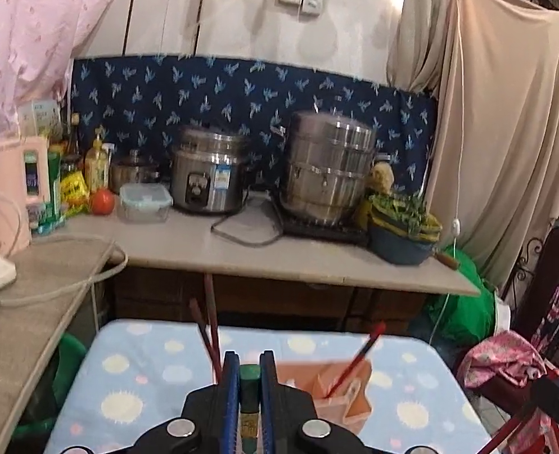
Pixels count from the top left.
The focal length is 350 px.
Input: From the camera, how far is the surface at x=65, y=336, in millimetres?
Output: about 696 millimetres
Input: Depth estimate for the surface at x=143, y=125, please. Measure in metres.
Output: about 1.213 metres
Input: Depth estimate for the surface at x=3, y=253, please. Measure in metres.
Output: about 0.563 metres
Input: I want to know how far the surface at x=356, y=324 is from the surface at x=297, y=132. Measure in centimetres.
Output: about 63.5 centimetres
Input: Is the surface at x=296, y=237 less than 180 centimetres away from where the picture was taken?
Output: yep
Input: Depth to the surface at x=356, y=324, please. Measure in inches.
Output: about 42.8 inches
